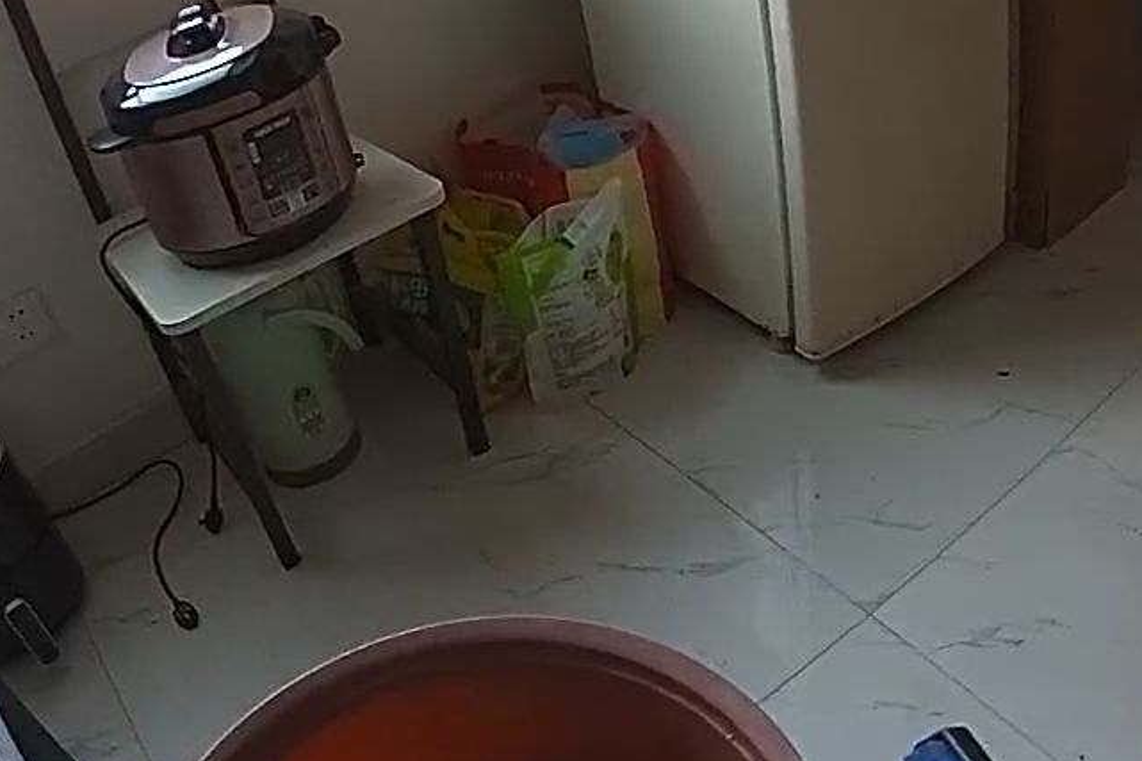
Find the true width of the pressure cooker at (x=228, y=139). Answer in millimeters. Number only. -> 291
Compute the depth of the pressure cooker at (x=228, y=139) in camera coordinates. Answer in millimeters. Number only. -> 1179
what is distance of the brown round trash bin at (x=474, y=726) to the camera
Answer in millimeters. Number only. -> 457
